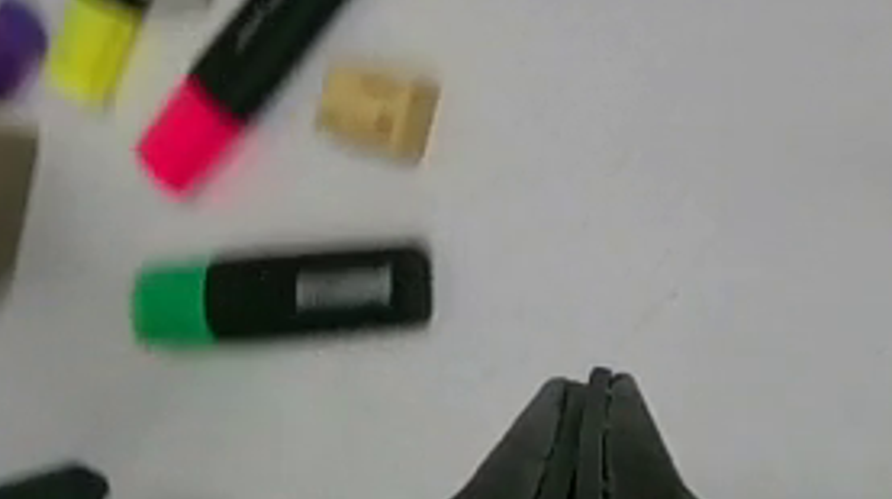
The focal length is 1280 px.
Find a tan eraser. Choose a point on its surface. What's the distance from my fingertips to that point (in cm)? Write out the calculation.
Where the fingertips would meet: pixel (592, 403), depth ≈ 14.9 cm
Tan eraser: pixel (378, 107), depth ≈ 35.3 cm
Forward = object depth - fingertip depth = 35.3 - 14.9 = 20.4 cm
Right of the fingertips ≈ -6.7 cm
Down from the fingertips ≈ -5.5 cm
Total distance = √(forward² + right² + down²) = √(20.4² + (-6.7)² + (-5.5)²) = 22.2 cm
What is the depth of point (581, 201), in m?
0.33
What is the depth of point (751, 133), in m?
0.31
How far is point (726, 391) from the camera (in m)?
0.31
